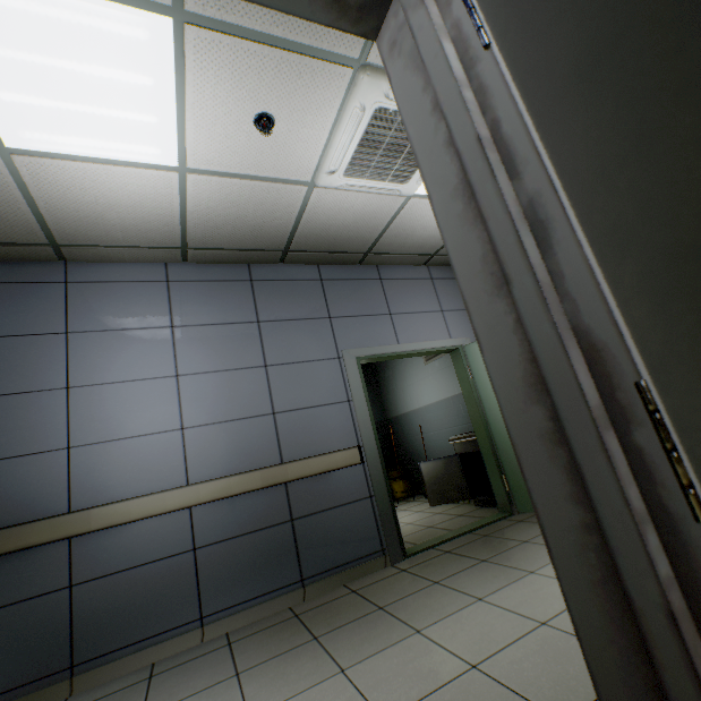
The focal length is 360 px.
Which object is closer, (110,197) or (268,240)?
(110,197)

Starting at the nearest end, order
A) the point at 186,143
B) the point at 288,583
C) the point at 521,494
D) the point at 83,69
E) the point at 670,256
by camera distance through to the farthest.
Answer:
the point at 670,256, the point at 83,69, the point at 186,143, the point at 288,583, the point at 521,494

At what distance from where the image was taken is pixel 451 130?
69 centimetres

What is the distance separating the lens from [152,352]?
3.31 meters

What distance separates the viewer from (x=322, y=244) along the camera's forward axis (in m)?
3.93

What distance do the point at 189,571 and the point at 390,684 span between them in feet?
6.05

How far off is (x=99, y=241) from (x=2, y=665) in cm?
307

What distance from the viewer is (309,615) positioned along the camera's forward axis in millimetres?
2784

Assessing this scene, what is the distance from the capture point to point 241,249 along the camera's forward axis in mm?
3727

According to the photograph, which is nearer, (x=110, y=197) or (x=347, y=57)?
(x=347, y=57)

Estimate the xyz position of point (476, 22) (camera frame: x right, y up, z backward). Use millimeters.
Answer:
(223, 583, -639)

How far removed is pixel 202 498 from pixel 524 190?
10.6ft

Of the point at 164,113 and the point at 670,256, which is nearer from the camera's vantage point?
the point at 670,256

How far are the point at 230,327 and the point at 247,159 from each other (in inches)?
63.7

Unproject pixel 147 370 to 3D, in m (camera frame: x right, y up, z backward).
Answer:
(-1.82, -0.18, -3.24)

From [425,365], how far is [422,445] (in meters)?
1.60

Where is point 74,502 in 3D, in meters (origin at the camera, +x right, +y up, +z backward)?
(-2.10, -1.15, -2.75)

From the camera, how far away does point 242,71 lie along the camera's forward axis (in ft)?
6.80

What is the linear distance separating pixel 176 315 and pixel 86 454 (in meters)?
1.38

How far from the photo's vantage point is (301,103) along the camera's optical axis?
2339mm

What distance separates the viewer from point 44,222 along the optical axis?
281 cm

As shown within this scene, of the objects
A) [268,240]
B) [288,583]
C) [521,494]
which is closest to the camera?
[288,583]

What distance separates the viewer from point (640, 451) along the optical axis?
48cm
